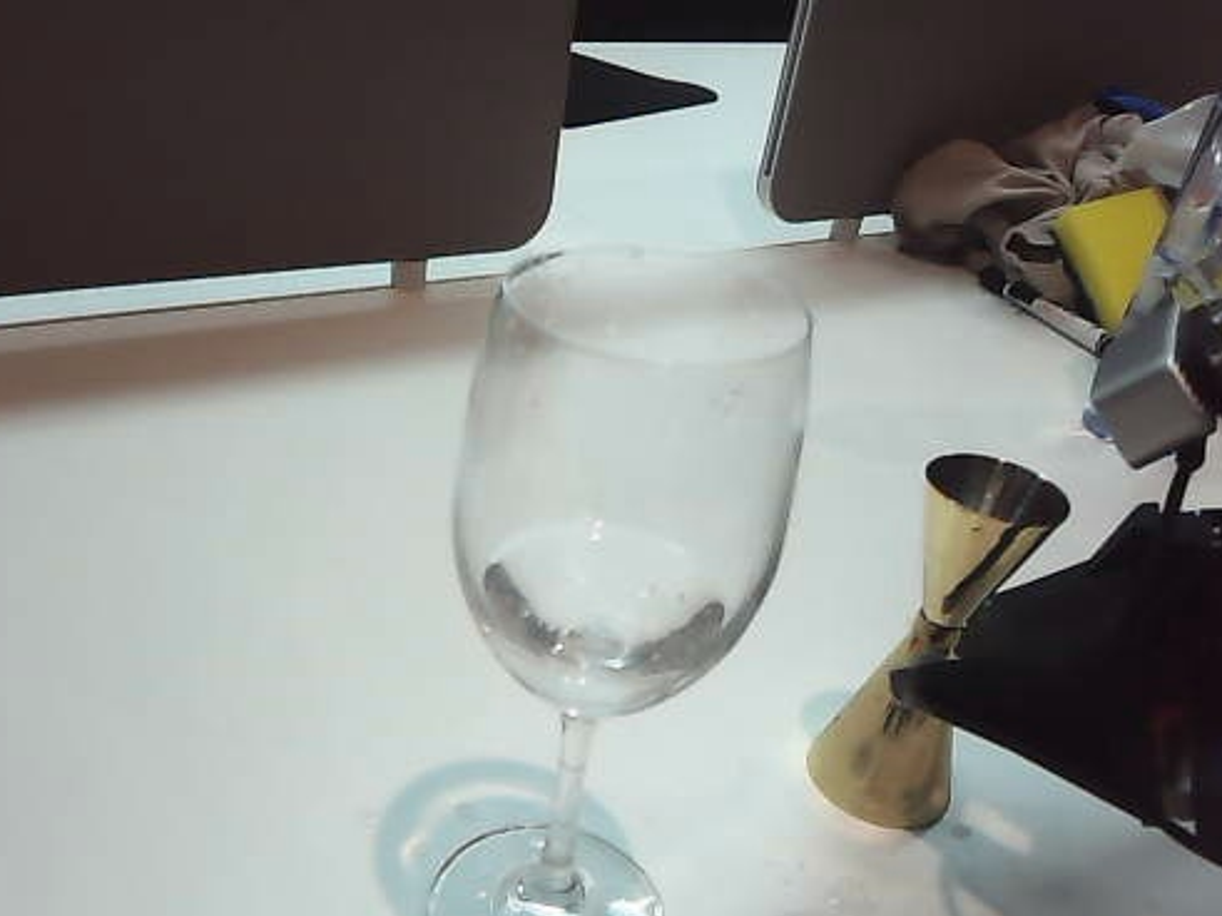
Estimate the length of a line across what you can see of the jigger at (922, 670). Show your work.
Physical span ≈ 13.2 cm
Edge pixels: (863, 816), (1007, 464)
Apparent span = √((1007 − 863)² + (816 − 464)²) = 380 px
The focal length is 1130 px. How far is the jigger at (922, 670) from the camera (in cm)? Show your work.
Depth = focal length × physical span / apparent span = 1130 × 13.2 / 380 = 39.3 cm
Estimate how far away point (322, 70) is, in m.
0.628
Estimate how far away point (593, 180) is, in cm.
100.6
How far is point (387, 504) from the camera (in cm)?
53.4
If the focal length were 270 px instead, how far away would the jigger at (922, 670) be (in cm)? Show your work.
Depth = focal length × physical span / apparent span = 270 × 13.2 / 380 = 9.4 cm
